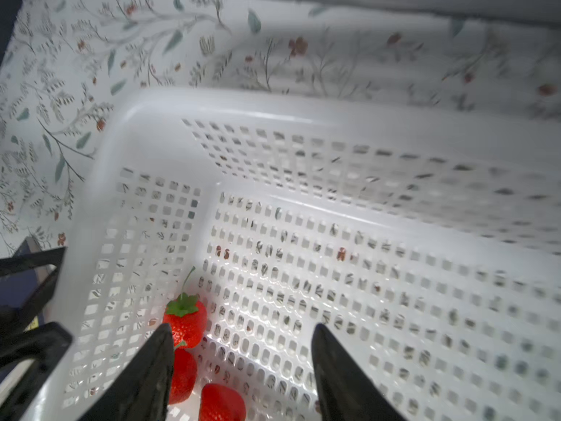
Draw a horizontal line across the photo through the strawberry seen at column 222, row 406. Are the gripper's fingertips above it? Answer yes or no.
Yes.
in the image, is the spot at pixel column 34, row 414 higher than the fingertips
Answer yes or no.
No.
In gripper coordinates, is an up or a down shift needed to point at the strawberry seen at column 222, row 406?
Down.
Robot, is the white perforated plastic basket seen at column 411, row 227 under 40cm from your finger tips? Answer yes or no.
Yes.
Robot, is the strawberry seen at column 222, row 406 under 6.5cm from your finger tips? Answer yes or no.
No.
